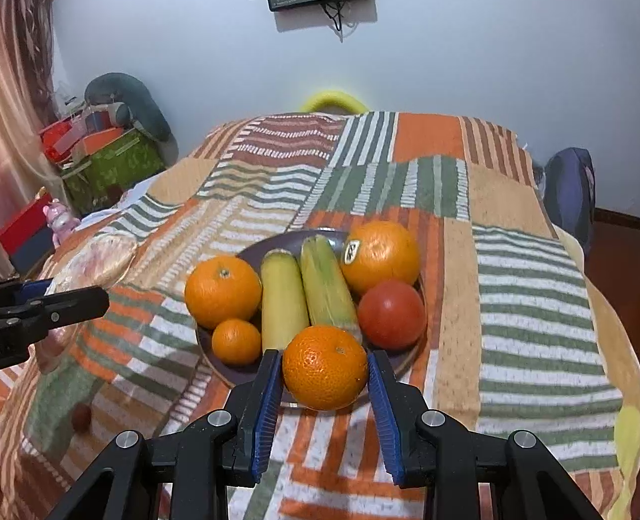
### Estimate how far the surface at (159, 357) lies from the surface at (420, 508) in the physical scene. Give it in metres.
approx. 0.240 m

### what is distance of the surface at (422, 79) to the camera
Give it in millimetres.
approx. 1048 mm

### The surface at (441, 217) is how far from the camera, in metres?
approx. 0.339 m

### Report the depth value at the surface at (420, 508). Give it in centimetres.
approx. 13.3 cm

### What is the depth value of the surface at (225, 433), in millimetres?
approx. 67 mm

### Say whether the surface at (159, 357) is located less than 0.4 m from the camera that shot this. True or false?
true

